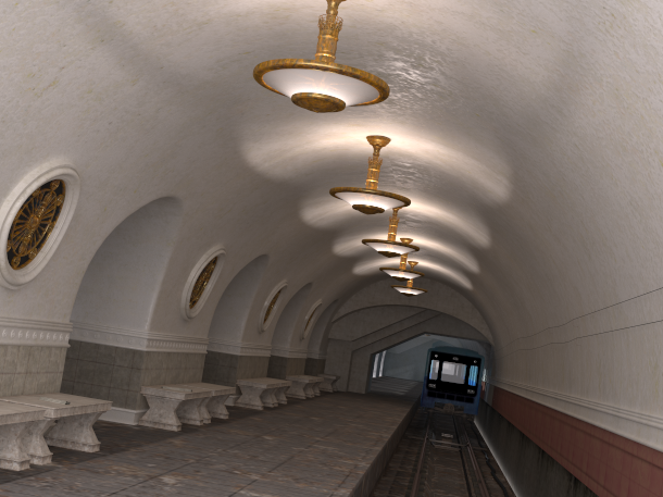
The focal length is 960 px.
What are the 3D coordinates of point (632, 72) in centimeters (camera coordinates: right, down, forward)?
(177, -104, 574)

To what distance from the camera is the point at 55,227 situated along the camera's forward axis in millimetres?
8849

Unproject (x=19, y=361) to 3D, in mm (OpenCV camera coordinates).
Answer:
(-2902, 1050, 8853)

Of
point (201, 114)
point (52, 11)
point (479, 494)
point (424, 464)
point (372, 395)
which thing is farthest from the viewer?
point (372, 395)

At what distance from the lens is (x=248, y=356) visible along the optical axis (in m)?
19.4

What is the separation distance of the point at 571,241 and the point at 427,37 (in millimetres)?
3558

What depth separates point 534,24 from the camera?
6369 mm

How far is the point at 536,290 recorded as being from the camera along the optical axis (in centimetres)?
1509

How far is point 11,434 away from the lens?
25.9 feet

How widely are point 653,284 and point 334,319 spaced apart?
23640 mm

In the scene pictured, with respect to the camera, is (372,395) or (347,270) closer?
(347,270)

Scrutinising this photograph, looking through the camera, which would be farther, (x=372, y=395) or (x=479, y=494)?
(x=372, y=395)

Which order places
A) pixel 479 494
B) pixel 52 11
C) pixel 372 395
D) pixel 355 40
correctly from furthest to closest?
pixel 372 395 > pixel 479 494 > pixel 355 40 > pixel 52 11

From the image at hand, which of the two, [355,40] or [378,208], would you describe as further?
[378,208]

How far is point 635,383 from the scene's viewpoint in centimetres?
866

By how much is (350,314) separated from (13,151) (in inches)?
974

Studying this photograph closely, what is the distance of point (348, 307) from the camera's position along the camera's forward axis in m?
31.0

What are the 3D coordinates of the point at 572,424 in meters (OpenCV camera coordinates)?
(3.08, 2.26, 12.43)

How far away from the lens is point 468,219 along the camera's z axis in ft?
51.2

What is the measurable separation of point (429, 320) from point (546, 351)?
17183 millimetres

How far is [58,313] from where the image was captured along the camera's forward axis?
962cm

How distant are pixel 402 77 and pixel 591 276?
9.70ft

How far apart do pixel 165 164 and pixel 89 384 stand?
3860 mm
